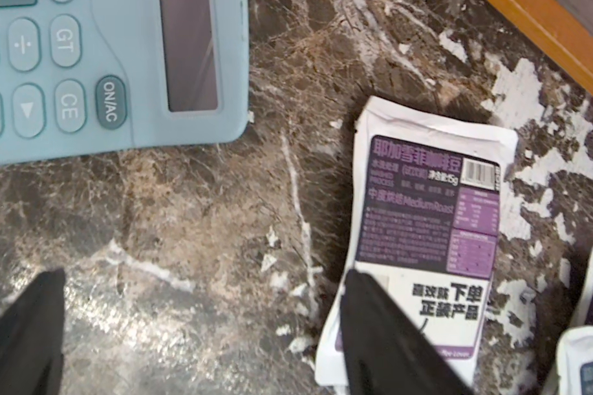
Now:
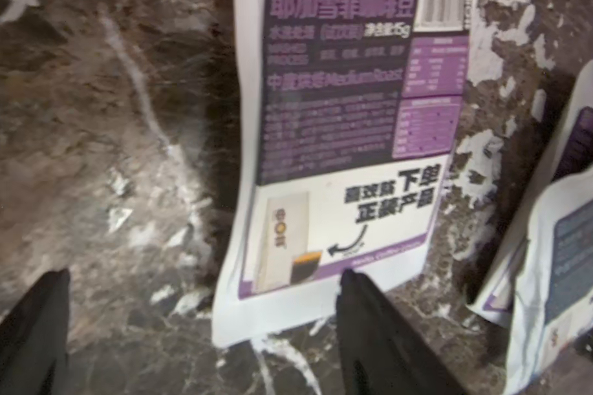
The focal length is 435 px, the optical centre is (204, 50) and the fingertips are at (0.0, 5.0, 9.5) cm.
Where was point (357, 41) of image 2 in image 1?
[424, 179]
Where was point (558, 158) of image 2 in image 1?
[583, 318]
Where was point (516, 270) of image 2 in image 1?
out of view
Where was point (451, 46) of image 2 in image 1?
[486, 199]
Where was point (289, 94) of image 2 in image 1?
[381, 203]
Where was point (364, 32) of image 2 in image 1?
[428, 175]
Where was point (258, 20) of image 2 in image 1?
[366, 154]
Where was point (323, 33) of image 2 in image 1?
[403, 169]
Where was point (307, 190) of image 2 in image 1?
[387, 275]
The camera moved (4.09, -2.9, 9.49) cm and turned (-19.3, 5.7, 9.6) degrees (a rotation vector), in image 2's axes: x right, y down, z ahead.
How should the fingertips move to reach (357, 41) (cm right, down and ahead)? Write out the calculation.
Match in image 1: (424, 179)
Lens distortion: small, but non-square pixels can throw off triangulation
Depth by eye ≈ 12.8 cm
Right of the camera = (x - centre x) * depth / focal length = (357 - 204) * 12.8 / 435 = 4.5 cm
Down from the camera = (y - centre y) * depth / focal length = (41 - 50) * 12.8 / 435 = -0.3 cm
Offset = (right, down, depth) - fingertips = (4.5, -0.3, 12.8) - (0.0, 5.0, 9.5) = (4.5, -5.3, 3.3) cm
Would closing now pinch that exact spot? no
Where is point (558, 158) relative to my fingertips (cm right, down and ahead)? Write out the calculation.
Match in image 1: (583, 318)
Lens distortion: small, but non-square pixels can throw off triangulation
Depth by eye ≈ 18.4 cm
Right of the camera ≈ 15.1 cm
Down from the camera ≈ 4.3 cm
Offset = (right, down, depth) - fingertips = (15.1, 4.3, 18.4) - (0.0, 5.0, 9.5) = (15.1, -0.7, 8.9) cm
Would closing now pinch that exact spot? no
